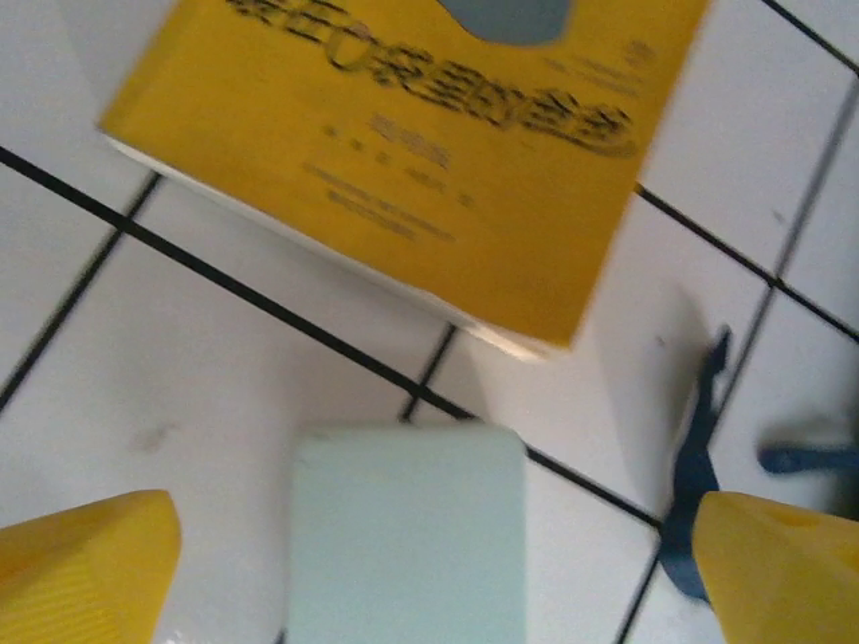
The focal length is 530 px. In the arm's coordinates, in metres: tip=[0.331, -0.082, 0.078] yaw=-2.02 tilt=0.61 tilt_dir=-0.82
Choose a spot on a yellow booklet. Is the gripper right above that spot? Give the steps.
Yellow booklet: at (415, 133)
Where the gripper would land: (390, 473)
Error right in the picture ≈ 0.007 m
Error up in the picture ≈ 0.096 m
Picture right, in the arm's axes = (cos(yaw), sin(yaw)) = (cos(-2.02), sin(-2.02)) = (-0.434, -0.901)
Picture up, in the arm's axes = (-sin(yaw), cos(yaw)) = (0.901, -0.434)
Move = error right × picture right + error up × picture up = 0.007 × (-0.434, -0.901) + 0.096 × (0.901, -0.434) = (0.083, -0.048) m
Goal = tip + move = (0.331, -0.082) + (0.083, -0.048) = (0.414, -0.130) m
Distance to move = √(0.083² + (-0.048)²) = 0.096 m
Lined up (within 0.02 m)? 0.096 ≥ 0.02, so no
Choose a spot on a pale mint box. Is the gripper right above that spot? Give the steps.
Pale mint box: at (411, 537)
Where the gripper would land: (390, 473)
Error right in the picture ≈ 0.005 m
Error up in the picture ≈ -0.017 m
Picture right, in the arm's axes = (cos(yaw), sin(yaw)) = (cos(-2.02), sin(-2.02)) = (-0.434, -0.901)
Picture up, in the arm's axes = (-sin(yaw), cos(yaw)) = (0.901, -0.434)
Move = error right × picture right + error up × picture up = 0.005 × (-0.434, -0.901) + (-0.017) × (0.901, -0.434) = (-0.017, 0.003) m
Goal = tip + move = (0.331, -0.082) + (-0.017, 0.003) = (0.314, -0.079) m
Distance to move = √((-0.017)² + 0.003²) = 0.017 m
Lined up (within 0.02 m)? 0.017 < 0.02, so yes
